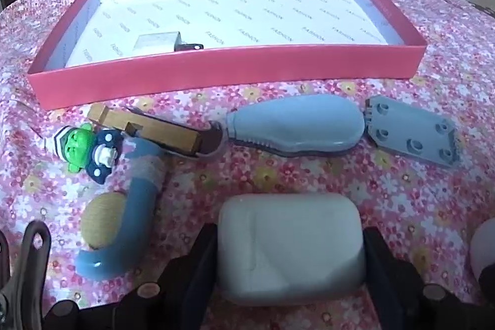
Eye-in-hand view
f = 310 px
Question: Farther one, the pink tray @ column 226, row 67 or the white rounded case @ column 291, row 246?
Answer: pink tray

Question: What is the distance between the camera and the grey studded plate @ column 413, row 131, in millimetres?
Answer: 184

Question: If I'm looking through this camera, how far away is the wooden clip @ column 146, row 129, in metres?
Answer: 0.153

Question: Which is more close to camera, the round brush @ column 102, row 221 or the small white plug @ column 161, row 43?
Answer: round brush

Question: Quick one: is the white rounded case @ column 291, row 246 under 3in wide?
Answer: yes

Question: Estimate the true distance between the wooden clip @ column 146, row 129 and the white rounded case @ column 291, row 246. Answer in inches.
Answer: 4.1

